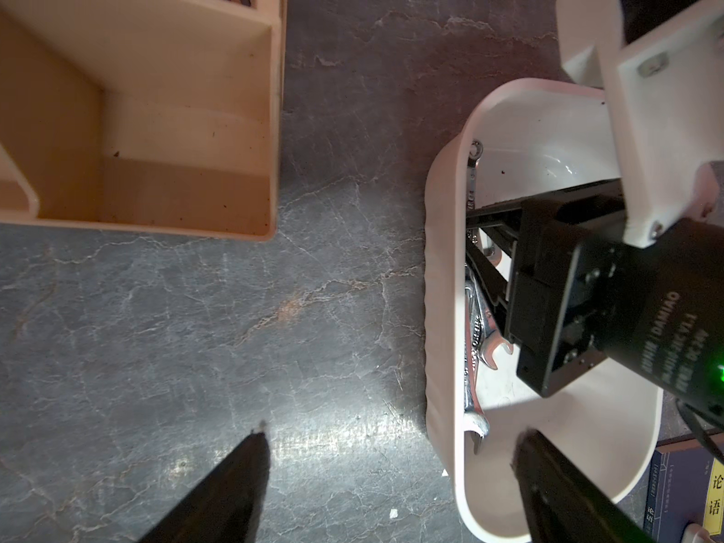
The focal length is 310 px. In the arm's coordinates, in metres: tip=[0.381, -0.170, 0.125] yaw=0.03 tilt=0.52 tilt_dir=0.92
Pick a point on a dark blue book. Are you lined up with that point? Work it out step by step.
Dark blue book: at (690, 481)
Where the gripper would land: (334, 342)
Gap right in the picture ≈ 0.381 m
Gap up in the picture ≈ -0.182 m
Picture right, in the arm's axes = (cos(yaw), sin(yaw)) = (cos(0.03), sin(0.03)) = (1.000, 0.030)
Picture up, in the arm's axes = (-sin(yaw), cos(yaw)) = (-0.030, 1.000)
Move = gap right · picture right + gap up · picture up = 0.381 · (1.000, 0.030) + (-0.182) · (-0.030, 1.000) = (0.386, -0.171) m
Goal = tip + move = (0.381, -0.170) + (0.386, -0.171) = (0.767, -0.341) m
Distance to move = √(0.386² + (-0.171)²) = 0.422 m
Lined up (within 0.02 m)? 0.422 ≥ 0.02, so no
